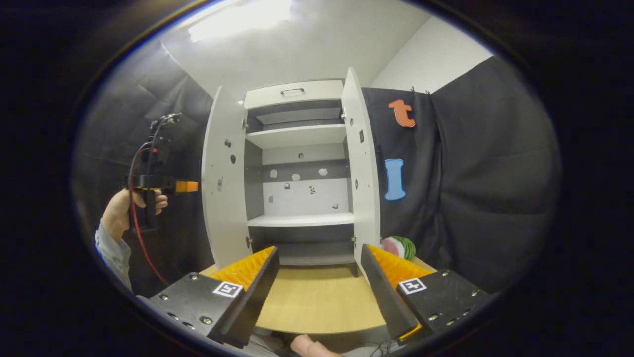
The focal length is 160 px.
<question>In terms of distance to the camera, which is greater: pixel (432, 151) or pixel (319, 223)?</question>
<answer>Pixel (432, 151)</answer>
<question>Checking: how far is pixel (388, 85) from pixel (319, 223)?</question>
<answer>242 centimeters</answer>
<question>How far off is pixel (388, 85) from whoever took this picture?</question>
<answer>179 centimeters</answer>
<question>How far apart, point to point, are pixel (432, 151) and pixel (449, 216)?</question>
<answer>56 centimeters</answer>
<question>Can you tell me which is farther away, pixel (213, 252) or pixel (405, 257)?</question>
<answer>Pixel (405, 257)</answer>
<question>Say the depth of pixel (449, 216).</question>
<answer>83 centimeters</answer>
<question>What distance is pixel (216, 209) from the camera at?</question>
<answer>42 centimeters</answer>
